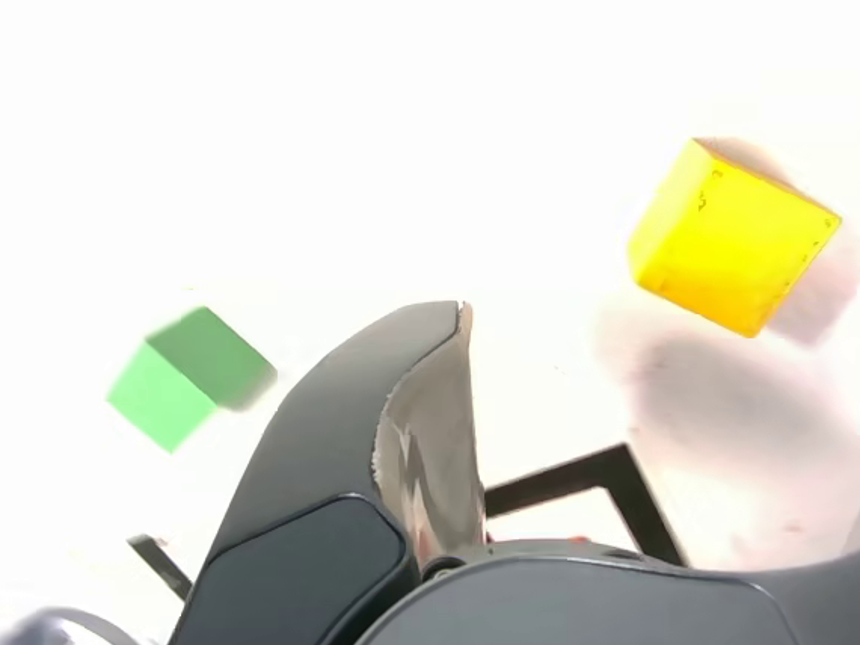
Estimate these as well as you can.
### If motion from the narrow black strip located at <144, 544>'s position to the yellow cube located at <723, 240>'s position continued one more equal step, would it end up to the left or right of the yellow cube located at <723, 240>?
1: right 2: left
1

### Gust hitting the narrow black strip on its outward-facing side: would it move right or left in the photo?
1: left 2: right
2

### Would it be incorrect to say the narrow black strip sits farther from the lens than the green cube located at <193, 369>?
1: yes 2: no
2

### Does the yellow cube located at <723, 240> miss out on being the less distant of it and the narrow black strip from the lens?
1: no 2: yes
1

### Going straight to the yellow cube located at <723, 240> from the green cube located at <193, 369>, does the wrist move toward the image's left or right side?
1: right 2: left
1

